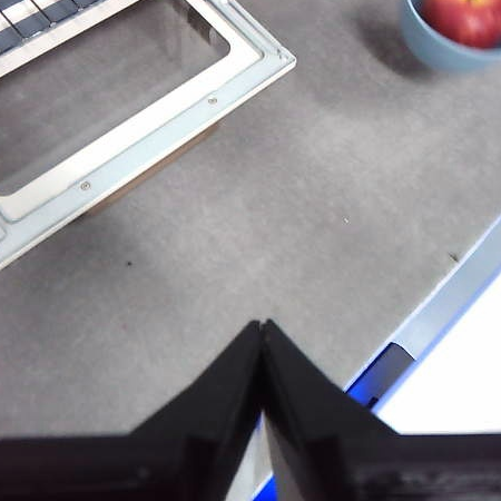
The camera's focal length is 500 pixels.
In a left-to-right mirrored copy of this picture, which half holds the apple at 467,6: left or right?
Left
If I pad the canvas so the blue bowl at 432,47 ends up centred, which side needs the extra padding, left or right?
Right
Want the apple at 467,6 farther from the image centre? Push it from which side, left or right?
Left
